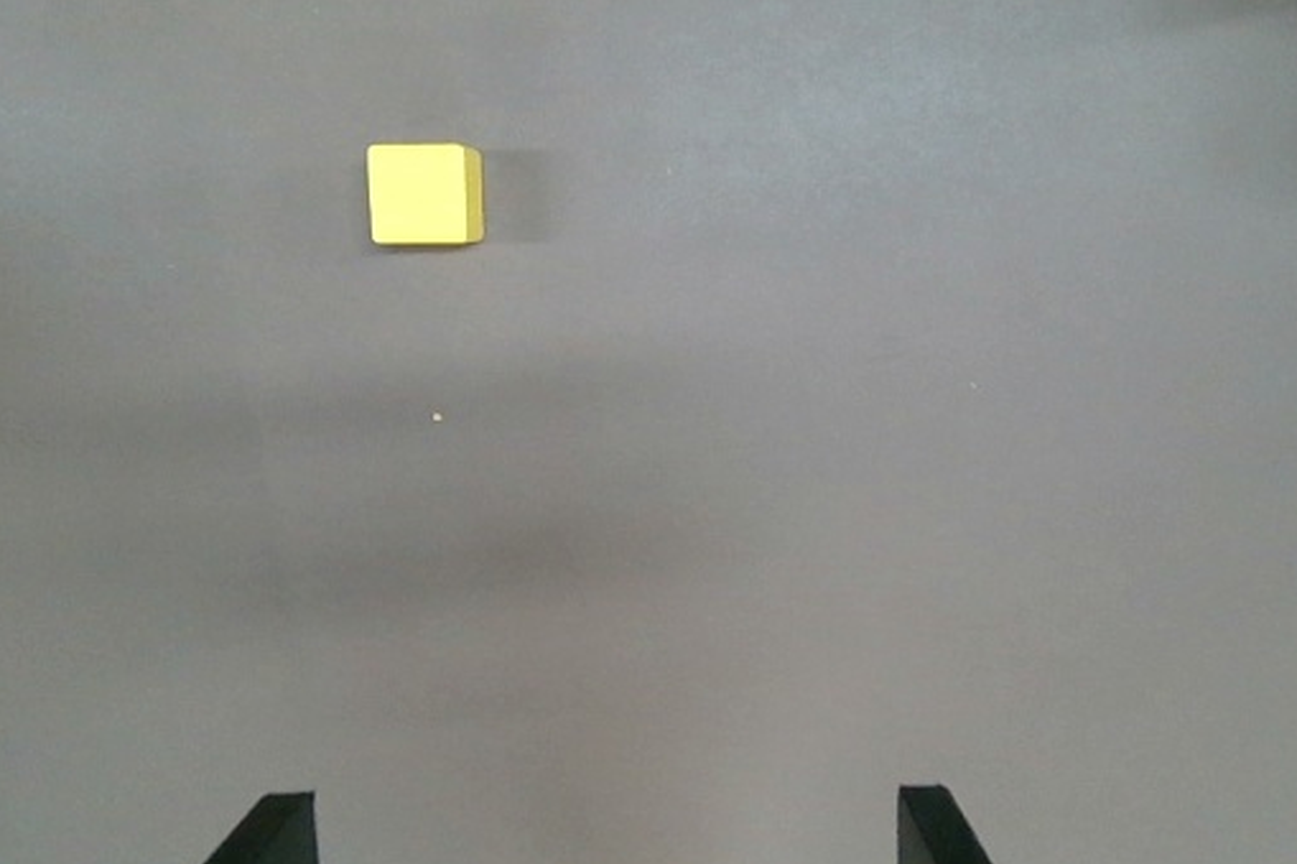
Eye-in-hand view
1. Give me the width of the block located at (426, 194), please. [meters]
About 0.06 m across.
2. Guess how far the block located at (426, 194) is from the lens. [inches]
Close to 19 in.
